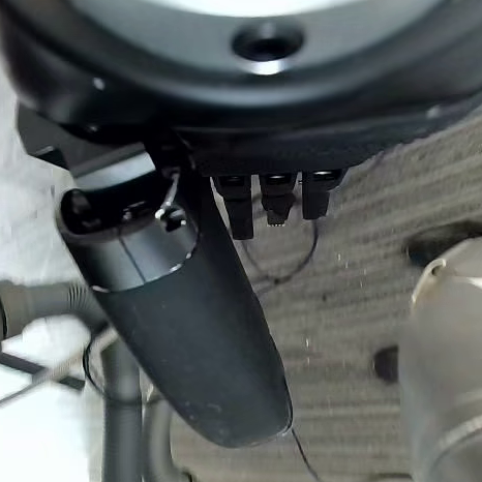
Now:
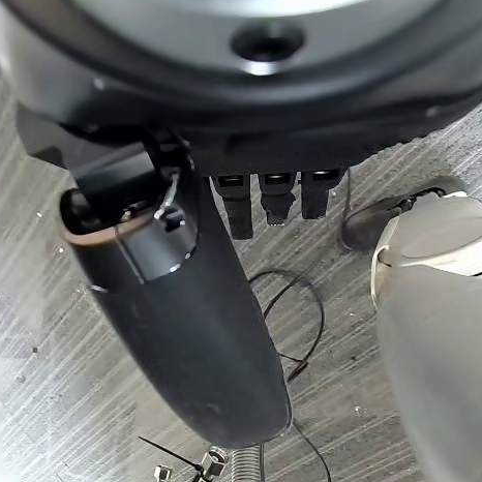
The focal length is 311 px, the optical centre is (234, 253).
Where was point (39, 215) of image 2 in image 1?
hidden
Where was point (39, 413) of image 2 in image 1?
[45, 249]
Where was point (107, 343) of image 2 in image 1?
hidden
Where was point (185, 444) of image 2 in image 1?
hidden
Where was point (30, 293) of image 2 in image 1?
hidden
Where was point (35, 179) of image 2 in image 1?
hidden
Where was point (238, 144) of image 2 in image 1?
on the gripper
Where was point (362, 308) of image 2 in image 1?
[353, 256]
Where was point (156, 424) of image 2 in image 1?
hidden
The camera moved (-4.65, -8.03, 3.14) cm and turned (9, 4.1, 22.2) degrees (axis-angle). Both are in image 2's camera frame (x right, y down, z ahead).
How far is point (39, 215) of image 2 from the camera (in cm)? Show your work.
In image 1: hidden, so can't triangulate
Depth ≈ 76.4 cm
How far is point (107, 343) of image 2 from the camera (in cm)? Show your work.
In image 1: hidden, so can't triangulate
Depth ≈ 77.8 cm
